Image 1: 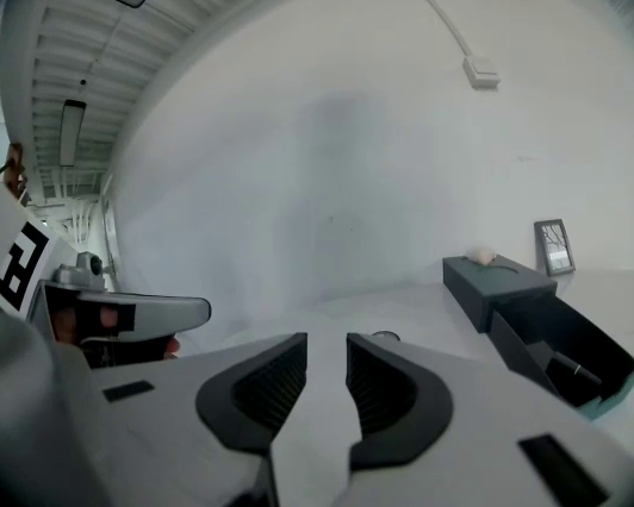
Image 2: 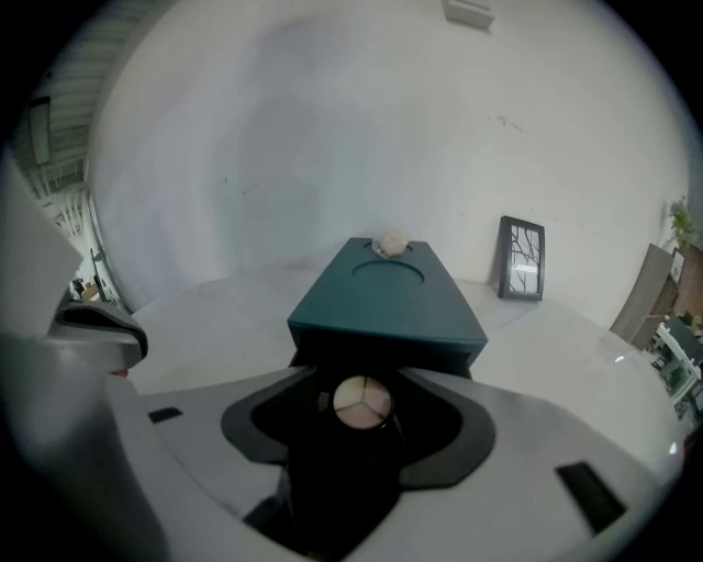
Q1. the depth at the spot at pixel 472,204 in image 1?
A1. About 363 millimeters from the camera.

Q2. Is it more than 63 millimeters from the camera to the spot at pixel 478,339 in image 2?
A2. Yep.

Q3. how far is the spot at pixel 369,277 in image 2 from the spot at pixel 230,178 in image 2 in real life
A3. roughly 398 millimeters

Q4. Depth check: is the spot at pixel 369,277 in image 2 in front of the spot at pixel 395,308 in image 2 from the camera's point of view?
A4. Nope.

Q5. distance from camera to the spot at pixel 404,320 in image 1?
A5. Around 318 millimeters.

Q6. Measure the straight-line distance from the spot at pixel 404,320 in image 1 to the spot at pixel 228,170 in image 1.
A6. Looks like 730 millimeters.

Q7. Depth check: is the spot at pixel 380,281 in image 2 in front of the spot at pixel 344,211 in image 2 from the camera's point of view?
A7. Yep.

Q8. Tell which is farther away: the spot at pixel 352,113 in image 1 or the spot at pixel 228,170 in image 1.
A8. That would be the spot at pixel 228,170 in image 1.

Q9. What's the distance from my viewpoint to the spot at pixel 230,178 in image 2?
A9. 292 millimeters, roughly.

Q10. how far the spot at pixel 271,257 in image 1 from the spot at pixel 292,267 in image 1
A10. I get 86 millimeters.

